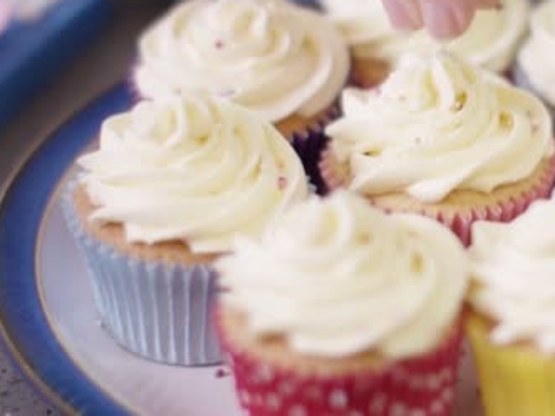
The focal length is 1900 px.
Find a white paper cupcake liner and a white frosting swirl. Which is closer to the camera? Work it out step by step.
White paper cupcake liner: pixel (150, 299), depth ~ 56.3 cm
White frosting swirl: pixel (347, 279), depth ~ 50.4 cm
Comparison: 50.4 < 56.3
Closer to the camera: white frosting swirl
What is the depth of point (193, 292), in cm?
56.1
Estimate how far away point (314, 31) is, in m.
0.653
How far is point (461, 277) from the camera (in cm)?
51.9
